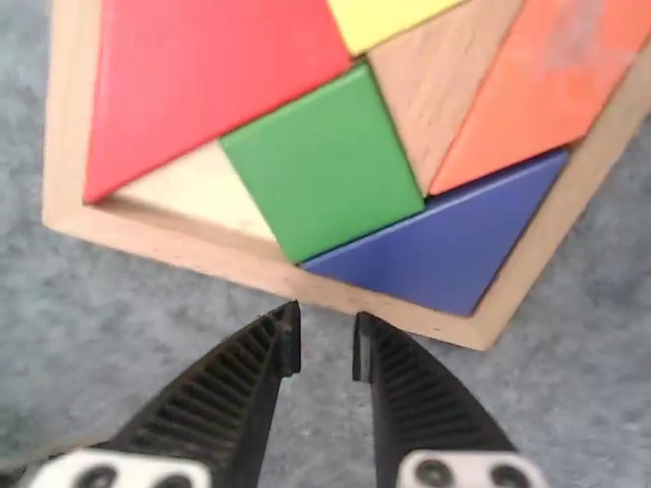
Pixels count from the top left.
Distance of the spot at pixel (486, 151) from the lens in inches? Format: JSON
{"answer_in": 4.3}
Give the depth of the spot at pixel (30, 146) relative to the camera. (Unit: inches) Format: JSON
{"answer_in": 4.4}
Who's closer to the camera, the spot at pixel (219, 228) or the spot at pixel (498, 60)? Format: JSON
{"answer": "spot at pixel (498, 60)"}
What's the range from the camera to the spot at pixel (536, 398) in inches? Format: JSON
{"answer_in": 5.6}
